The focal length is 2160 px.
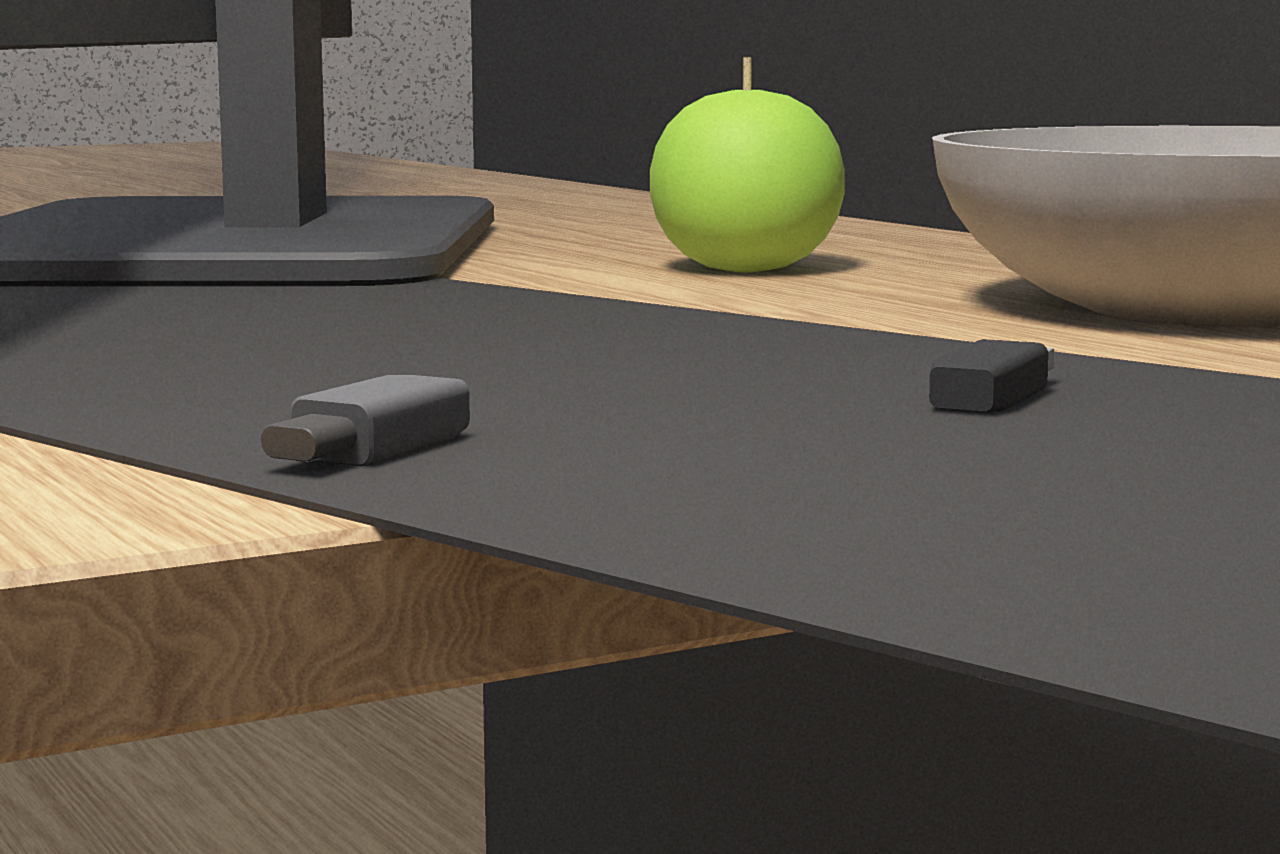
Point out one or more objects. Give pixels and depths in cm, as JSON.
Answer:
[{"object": "plug", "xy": [370, 420], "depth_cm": 37.1}]

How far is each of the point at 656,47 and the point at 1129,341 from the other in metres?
0.84

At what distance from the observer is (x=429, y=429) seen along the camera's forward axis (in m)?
0.39

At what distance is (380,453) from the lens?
0.38m

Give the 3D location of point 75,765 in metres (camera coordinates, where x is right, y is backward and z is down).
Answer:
(-0.660, -2.519, 0.396)

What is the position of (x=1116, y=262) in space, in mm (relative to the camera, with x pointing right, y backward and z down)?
(118, -532, -41)

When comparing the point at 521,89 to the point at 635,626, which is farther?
the point at 521,89

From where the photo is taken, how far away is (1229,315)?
54.3 centimetres

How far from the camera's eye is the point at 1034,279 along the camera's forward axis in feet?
1.87

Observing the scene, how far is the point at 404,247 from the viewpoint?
0.65 metres

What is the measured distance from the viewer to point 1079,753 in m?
1.05

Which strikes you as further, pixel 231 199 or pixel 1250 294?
pixel 231 199

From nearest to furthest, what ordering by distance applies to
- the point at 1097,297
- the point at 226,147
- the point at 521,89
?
the point at 1097,297 → the point at 226,147 → the point at 521,89

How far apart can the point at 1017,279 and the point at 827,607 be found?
0.39 metres

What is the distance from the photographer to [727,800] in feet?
4.42

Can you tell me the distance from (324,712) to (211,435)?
92.73 inches

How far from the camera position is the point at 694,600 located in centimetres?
28.9
